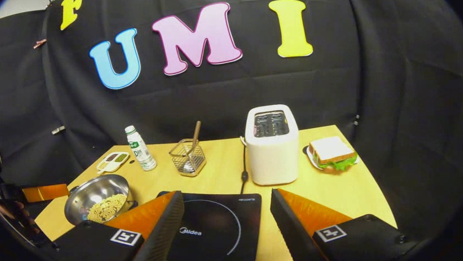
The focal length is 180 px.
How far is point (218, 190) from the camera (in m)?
0.470
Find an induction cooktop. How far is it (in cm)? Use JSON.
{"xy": [213, 237], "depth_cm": 25.8}
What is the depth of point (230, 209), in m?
0.327
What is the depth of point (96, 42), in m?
0.721
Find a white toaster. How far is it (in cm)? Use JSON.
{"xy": [272, 144], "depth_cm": 39.2}
